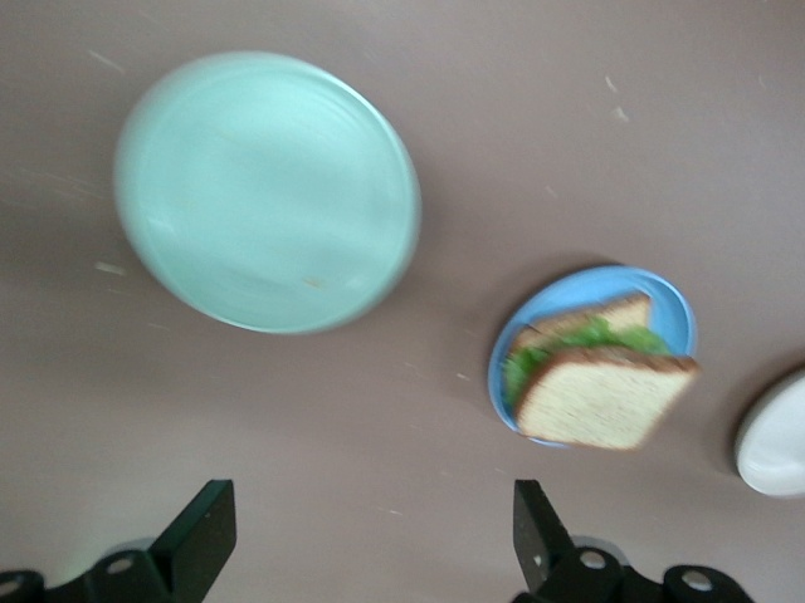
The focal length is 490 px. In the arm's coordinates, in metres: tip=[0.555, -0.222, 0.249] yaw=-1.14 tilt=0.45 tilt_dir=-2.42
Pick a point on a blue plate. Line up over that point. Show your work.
Blue plate: at (267, 189)
Spot straight below the gripper: (347, 228)
Gap right in the image ≈ -0.057 m
Gap up in the image ≈ 0.035 m
Image right, in the arm's axes = (cos(yaw), sin(yaw)) = (cos(-1.14), sin(-1.14)) = (0.418, -0.909)
Image up, in the arm's axes = (-sin(yaw), cos(yaw)) = (0.909, 0.418)
Move = gap right · image right + gap up · image up = -0.057 · (0.418, -0.909) + 0.035 · (0.909, 0.418) = (0.008, 0.066) m
Goal = tip + move = (0.555, -0.222) + (0.008, 0.066) = (0.563, -0.156) m
Length of the move = √(0.008² + 0.066²) = 0.066 m
Lined up already (within 0.02 m)? 0.066 ≥ 0.02, so no
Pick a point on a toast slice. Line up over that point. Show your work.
Toast slice: at (594, 396)
Spot straight below the gripper: (347, 228)
Gap right in the image ≈ 0.201 m
Gap up in the image ≈ -0.146 m
Image right, in the arm's axes = (cos(yaw), sin(yaw)) = (cos(-1.14), sin(-1.14)) = (0.418, -0.909)
Image up, in the arm's axes = (-sin(yaw), cos(yaw)) = (0.909, 0.418)
Move = gap right · image right + gap up · image up = 0.201 · (0.418, -0.909) + (-0.146) · (0.909, 0.418) = (-0.049, -0.244) m
Goal = tip + move = (0.555, -0.222) + (-0.049, -0.244) = (0.506, -0.466) m
Length of the move = √((-0.049)² + (-0.244)²) = 0.249 m
Lined up already (within 0.02 m)? 0.249 ≥ 0.02, so no
